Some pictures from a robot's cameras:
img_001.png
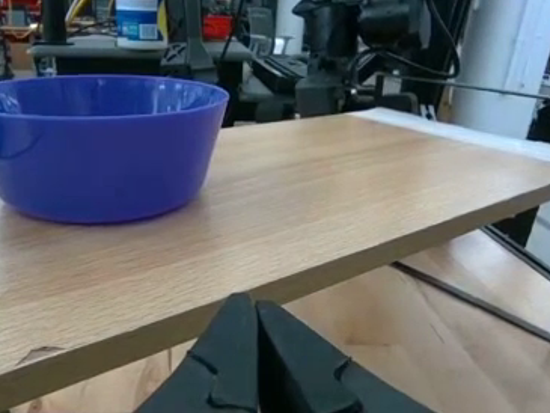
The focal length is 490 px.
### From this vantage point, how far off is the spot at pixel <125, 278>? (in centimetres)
14.9 cm

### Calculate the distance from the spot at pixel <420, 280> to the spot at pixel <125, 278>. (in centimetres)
35.8 cm

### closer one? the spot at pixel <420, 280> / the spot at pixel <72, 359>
The spot at pixel <72, 359>

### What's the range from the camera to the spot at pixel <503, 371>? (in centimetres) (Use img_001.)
34.4 cm

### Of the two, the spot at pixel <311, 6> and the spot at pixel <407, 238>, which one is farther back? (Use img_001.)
The spot at pixel <311, 6>

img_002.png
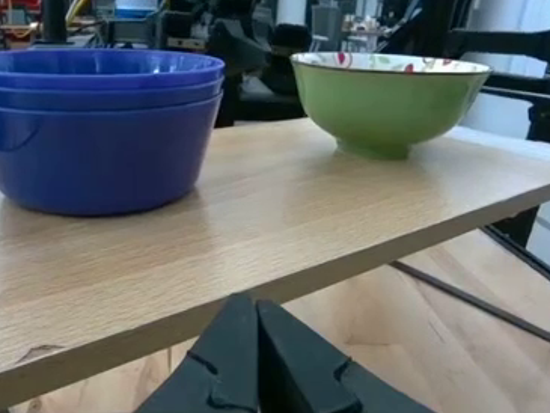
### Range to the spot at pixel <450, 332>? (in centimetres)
38.6 cm

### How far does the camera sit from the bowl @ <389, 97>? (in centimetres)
27.8 cm

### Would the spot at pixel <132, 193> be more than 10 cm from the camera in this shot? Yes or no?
Yes

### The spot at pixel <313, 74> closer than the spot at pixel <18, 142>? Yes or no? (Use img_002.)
No

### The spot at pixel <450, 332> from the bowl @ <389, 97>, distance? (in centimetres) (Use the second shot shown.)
20.3 cm

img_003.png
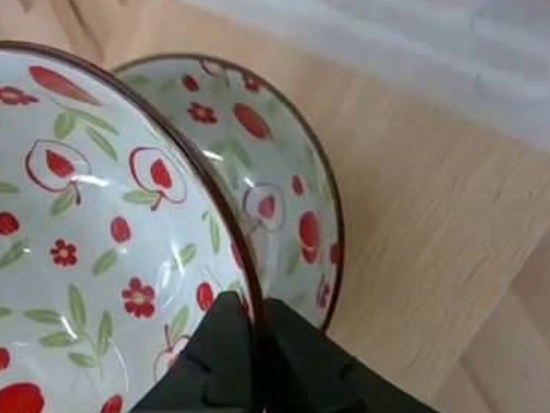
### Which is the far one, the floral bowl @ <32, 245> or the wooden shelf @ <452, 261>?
The wooden shelf

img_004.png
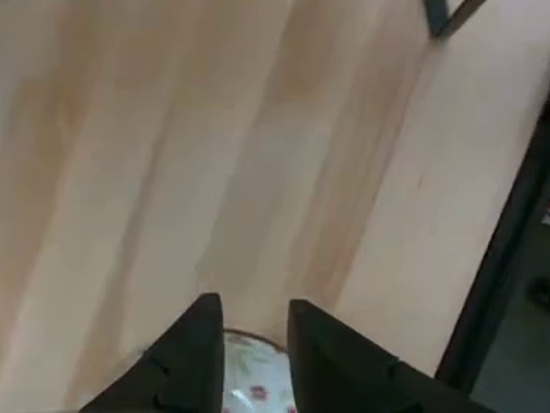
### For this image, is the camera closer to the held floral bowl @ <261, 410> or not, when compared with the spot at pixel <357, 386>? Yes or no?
No

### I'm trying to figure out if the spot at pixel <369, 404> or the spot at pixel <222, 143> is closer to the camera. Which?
The spot at pixel <369, 404>

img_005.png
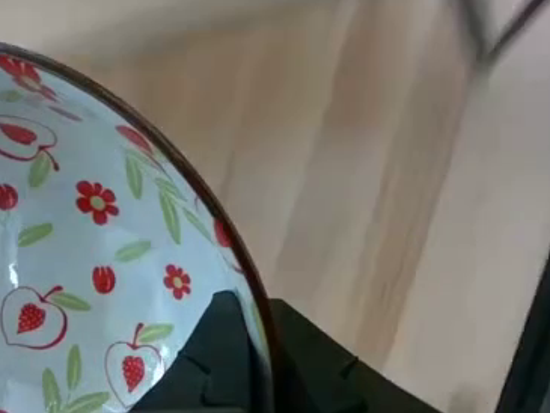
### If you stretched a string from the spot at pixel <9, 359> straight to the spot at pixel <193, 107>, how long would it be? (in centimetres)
20.7 cm

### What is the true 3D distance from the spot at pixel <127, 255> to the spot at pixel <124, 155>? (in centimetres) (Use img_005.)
3.1 cm

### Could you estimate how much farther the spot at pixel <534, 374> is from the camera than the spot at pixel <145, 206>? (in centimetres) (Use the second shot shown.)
14.5 cm

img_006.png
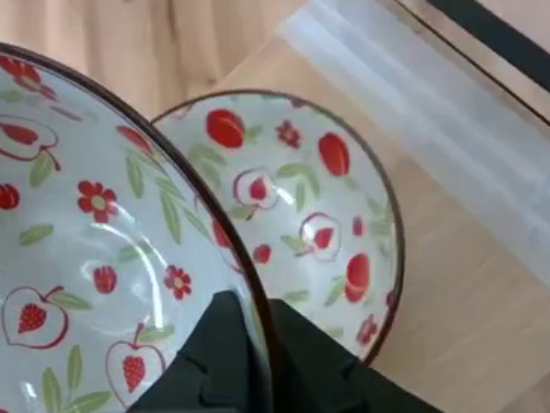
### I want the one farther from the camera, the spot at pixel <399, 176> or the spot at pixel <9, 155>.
The spot at pixel <399, 176>

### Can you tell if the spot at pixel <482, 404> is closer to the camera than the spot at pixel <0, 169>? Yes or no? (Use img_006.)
No

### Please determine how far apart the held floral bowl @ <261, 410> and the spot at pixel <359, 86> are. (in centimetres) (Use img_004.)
19.2 cm

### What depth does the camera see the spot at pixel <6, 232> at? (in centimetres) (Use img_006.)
14.3 cm

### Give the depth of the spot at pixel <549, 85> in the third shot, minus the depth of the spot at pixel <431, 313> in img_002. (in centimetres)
-23.2 cm

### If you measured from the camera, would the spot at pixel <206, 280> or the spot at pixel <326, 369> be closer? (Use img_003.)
The spot at pixel <326, 369>

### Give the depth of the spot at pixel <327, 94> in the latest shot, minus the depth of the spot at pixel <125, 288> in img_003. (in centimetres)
10.6 cm

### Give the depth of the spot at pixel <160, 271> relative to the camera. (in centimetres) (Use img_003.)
14.1 cm

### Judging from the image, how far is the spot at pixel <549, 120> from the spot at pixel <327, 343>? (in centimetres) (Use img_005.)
27.5 cm

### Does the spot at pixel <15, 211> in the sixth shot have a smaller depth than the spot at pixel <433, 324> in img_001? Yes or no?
Yes

